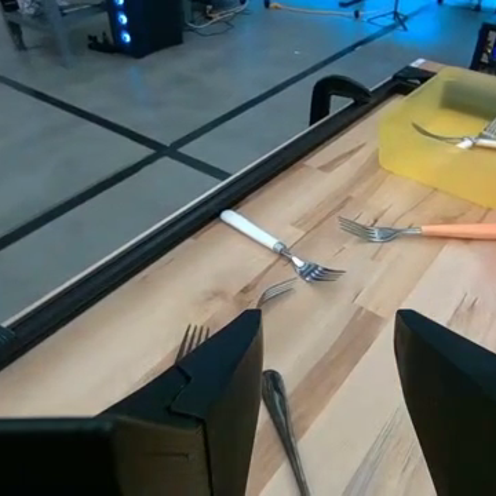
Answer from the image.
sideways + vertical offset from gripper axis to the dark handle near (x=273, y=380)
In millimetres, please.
left 23; down 161
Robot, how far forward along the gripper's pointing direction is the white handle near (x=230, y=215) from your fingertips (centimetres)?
38.6
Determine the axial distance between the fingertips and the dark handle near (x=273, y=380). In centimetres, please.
20.1
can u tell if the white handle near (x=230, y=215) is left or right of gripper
left
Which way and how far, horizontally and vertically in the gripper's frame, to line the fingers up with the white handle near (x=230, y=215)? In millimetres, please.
left 76; down 76
